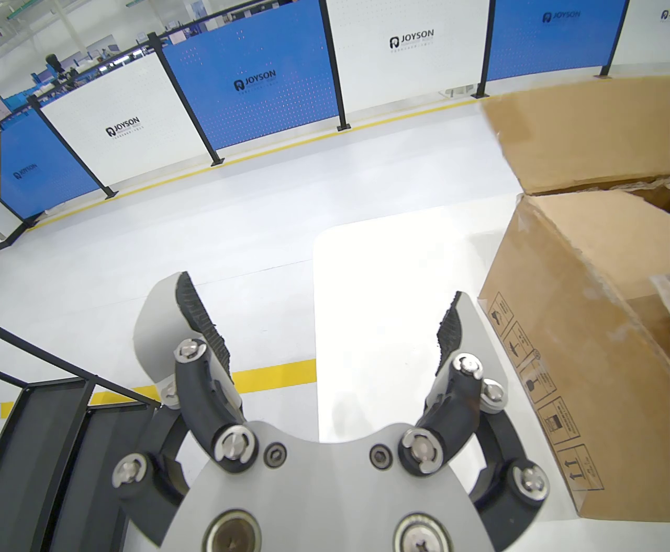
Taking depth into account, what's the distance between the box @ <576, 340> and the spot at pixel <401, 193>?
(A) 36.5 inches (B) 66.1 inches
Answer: B
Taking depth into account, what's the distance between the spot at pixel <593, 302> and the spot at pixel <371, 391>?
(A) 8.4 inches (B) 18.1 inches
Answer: A
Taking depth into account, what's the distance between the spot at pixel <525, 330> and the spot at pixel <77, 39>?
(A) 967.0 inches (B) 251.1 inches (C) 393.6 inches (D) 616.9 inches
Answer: B
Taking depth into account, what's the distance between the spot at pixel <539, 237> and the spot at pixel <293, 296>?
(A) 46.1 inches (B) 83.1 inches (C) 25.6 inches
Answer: A
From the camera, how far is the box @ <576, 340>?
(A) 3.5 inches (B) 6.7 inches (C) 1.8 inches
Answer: B
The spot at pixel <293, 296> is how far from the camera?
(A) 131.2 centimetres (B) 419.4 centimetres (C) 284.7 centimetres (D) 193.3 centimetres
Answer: A
